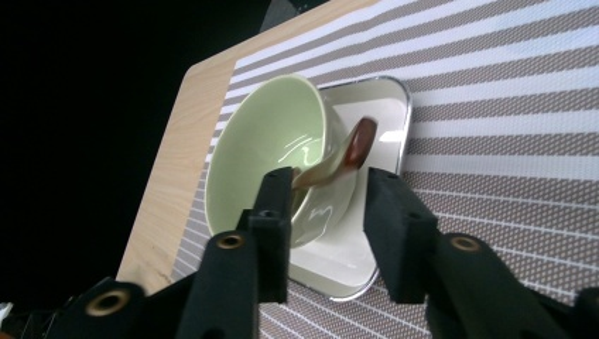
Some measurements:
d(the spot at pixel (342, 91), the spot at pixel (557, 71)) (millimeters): 132
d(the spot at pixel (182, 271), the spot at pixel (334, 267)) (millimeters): 232
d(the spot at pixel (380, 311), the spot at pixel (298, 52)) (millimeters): 262
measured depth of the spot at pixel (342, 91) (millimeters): 245
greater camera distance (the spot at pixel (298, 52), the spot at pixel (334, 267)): spot at pixel (298, 52)
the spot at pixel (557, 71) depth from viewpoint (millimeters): 156
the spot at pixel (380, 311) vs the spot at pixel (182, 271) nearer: spot at pixel (380, 311)
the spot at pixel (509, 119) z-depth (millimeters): 166
